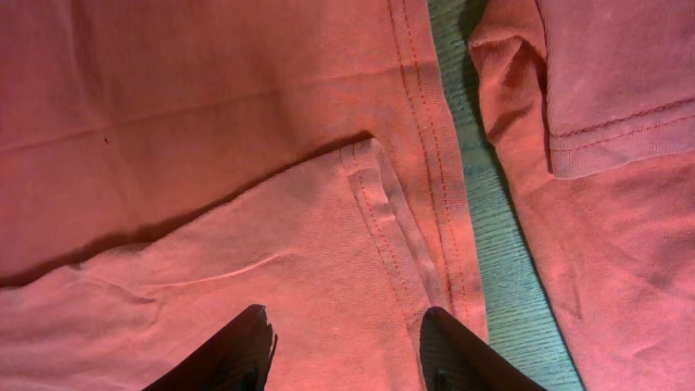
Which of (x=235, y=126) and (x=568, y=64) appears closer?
(x=568, y=64)

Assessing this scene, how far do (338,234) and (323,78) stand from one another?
70mm

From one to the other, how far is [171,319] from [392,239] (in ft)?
0.448

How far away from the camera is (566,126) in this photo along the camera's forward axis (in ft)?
0.430

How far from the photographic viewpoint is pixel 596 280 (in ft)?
0.487

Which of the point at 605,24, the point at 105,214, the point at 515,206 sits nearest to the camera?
the point at 605,24

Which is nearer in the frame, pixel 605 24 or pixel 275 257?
pixel 605 24

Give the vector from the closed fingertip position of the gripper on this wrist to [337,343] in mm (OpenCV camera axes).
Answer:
(-4, 42, 88)

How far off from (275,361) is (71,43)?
193mm

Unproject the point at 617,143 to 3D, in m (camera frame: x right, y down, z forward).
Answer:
(0.102, -0.019, 0.130)

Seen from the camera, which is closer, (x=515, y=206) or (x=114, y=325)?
(x=515, y=206)

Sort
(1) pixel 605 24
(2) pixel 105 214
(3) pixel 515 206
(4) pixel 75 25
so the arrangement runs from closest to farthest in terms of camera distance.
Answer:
(1) pixel 605 24, (3) pixel 515 206, (4) pixel 75 25, (2) pixel 105 214

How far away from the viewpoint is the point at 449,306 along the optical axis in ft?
0.543

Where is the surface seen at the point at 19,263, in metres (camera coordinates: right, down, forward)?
(-0.200, 0.042, 0.214)

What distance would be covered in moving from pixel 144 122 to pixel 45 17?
0.069m

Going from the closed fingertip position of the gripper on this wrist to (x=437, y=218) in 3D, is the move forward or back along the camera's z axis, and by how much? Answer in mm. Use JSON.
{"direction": "forward", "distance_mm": 59}

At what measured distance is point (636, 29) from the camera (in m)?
0.121

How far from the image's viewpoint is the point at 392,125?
0.150 m

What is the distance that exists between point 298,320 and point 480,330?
90mm

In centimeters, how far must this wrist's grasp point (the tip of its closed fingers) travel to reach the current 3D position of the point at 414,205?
7.4

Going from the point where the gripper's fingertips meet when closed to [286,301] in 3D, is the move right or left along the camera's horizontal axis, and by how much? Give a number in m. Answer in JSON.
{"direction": "left", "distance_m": 0.030}

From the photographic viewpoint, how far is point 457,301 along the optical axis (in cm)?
16.4

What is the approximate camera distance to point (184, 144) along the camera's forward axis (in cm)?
17.2

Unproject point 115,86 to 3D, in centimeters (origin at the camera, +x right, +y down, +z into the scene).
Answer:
(-11.3, -5.4, 17.2)

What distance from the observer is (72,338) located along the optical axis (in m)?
0.218

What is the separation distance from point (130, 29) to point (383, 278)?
167mm

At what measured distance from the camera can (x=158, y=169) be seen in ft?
0.587
